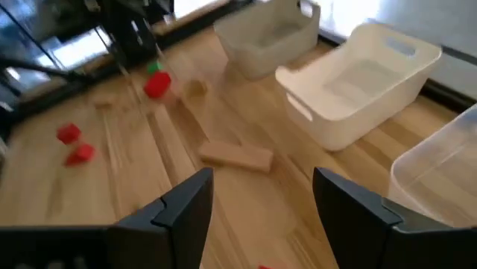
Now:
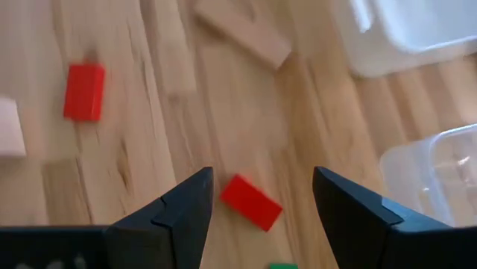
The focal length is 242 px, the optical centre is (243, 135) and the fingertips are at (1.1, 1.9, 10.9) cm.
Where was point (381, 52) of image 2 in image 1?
[329, 127]
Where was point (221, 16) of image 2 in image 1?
[218, 151]
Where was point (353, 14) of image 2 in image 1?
[302, 115]
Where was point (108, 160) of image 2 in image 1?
out of view
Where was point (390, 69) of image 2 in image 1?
[356, 136]
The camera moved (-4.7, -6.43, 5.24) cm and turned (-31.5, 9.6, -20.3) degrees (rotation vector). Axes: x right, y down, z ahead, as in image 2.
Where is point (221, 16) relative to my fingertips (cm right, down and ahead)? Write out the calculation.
Same point in image 1: (218, 151)
Lens distortion: small
Without the rotation = (218, 151) rotated by (31.5, -9.6, 20.3) degrees = (191, -12)
Disparity in x = 191 - 221 = -30 px
Pixels from centre = 191 - 243 = -52 px
Depth = (focal length * move right - pixels from centre * move ahead) / disparity = (242 * (-4.7) - (-52) * 5.24) / (-30) = (-1137.4 - (-272.48)) / (-30) = -864.92 / (-30) = 28.8 cm
Right of the camera = (x - centre x) * depth / focal length = (221 - 243) * 28.8 / 242 = -2.6 cm
Down from the camera = (y - centre y) * depth / focal length = (16 - 135) * 28.8 / 242 = -14.2 cm
Offset = (right, down, depth) - fingertips = (-2.6, -14.2, 28.8) - (1.1, 1.9, 10.9) = (-3.7, -16.1, 17.9) cm
Between the fingers? no
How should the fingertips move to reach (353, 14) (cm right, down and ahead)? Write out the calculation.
Same point in image 1: (302, 115)
Lens distortion: small
Without the rotation = (302, 115) rotated by (31.5, -9.6, 20.3) degrees = (298, -15)
Disparity in x = 298 - 353 = -55 px
Pixels from centre = 298 - 243 = 55 px
Depth = (focal length * move right - pixels from centre * move ahead) / disparity = (242 * (-4.7) - 55 * 5.24) / (-55) = (-1137.4 - 288.2) / (-55) = -1425.6 / (-55) = 25.9 cm
Right of the camera ~ 12.0 cm
Down from the camera ~ -13.0 cm
Offset = (right, down, depth) - fingertips = (12.0, -13.0, 25.9) - (1.1, 1.9, 10.9) = (10.9, -14.9, 15.0) cm
Between the fingers? no
